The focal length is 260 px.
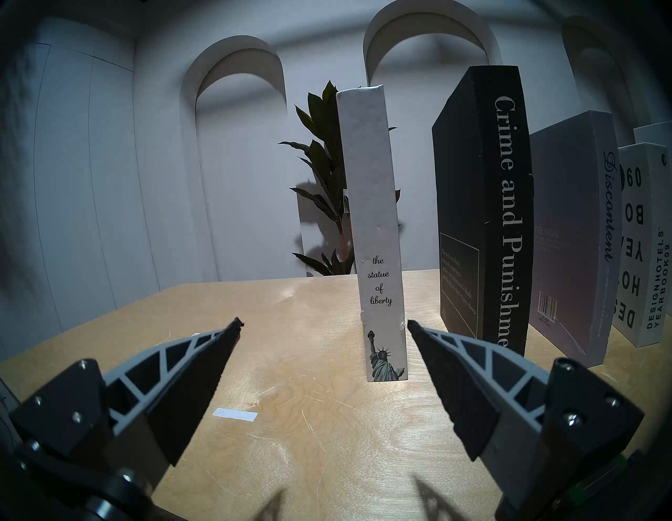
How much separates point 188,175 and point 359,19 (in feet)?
4.90

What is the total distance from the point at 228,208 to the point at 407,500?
1978 mm

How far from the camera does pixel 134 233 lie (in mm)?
1681

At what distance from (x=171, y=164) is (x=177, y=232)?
476 millimetres

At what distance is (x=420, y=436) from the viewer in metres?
0.17

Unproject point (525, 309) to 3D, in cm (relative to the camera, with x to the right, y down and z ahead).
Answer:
(16.0, 4.1, 18.9)

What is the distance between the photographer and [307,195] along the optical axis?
1.31 meters

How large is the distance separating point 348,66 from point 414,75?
44.1 centimetres

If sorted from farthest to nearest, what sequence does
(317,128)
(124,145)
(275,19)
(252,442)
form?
(124,145)
(275,19)
(317,128)
(252,442)

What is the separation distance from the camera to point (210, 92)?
5.667 ft

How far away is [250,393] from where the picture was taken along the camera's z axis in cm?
24.8

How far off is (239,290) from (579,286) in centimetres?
64.6

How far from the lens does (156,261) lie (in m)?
1.84

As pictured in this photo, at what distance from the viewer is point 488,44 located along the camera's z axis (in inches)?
49.62

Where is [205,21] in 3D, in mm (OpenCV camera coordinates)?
(-867, -1665, 1438)

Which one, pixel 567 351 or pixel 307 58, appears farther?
pixel 307 58

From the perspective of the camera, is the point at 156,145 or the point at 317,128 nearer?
the point at 317,128

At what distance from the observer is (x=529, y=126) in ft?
4.01

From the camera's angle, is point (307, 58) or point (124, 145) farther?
point (124, 145)

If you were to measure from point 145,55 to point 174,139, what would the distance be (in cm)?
80.3

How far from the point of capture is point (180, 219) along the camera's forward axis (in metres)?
1.74

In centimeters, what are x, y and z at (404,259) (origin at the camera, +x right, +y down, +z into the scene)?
(50.2, 0.1, 169.4)

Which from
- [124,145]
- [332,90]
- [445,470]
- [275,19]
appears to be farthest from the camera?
[124,145]
